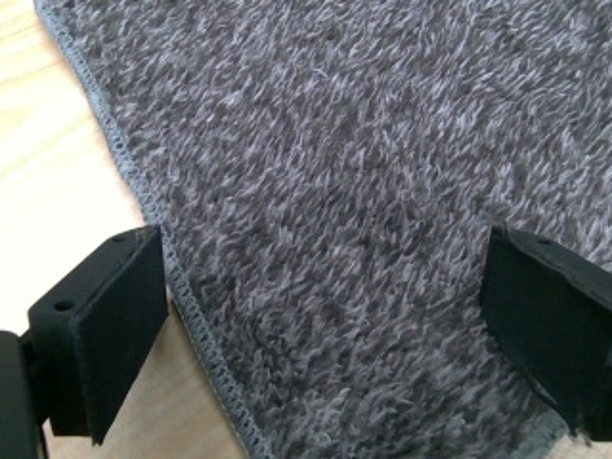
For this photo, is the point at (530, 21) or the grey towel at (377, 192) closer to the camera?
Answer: grey towel at (377, 192)
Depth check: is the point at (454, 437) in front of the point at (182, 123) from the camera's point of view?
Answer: yes
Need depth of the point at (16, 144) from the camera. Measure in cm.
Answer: 12.1
